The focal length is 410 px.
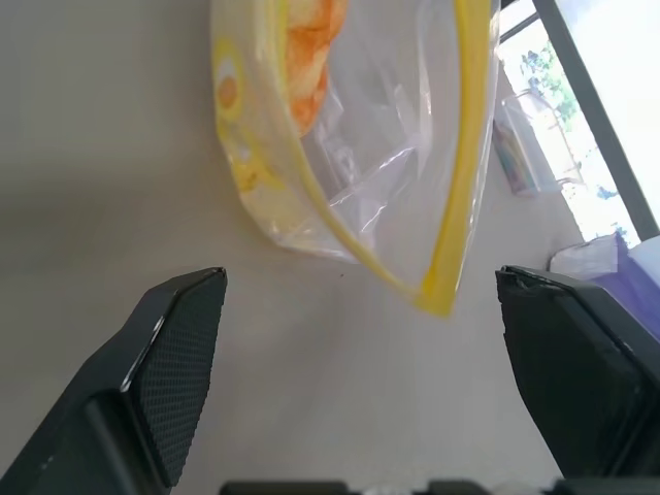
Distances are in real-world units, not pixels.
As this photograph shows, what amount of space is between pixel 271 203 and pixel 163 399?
0.087 m

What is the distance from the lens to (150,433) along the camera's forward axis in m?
0.062

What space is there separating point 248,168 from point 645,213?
2.707 feet

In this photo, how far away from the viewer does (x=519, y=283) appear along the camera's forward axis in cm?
8.8

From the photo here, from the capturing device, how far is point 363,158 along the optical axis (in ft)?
0.671

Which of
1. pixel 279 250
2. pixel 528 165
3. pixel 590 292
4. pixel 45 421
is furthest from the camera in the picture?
pixel 528 165

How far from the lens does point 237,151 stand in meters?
0.134

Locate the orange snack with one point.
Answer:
(311,41)

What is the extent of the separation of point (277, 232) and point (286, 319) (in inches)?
1.28

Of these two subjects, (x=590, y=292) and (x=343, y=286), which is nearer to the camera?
(x=590, y=292)

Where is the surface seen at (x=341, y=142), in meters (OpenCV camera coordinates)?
(0.007, -0.051, 0.199)

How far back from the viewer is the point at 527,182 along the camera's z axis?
402mm

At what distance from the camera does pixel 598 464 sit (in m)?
0.064

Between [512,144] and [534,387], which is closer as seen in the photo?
[534,387]

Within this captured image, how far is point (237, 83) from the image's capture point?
121 millimetres

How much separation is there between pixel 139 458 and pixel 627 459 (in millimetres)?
74

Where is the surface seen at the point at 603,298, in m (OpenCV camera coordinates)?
(0.050, 0.009, 0.073)

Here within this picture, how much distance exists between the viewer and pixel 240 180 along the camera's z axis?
0.464 ft
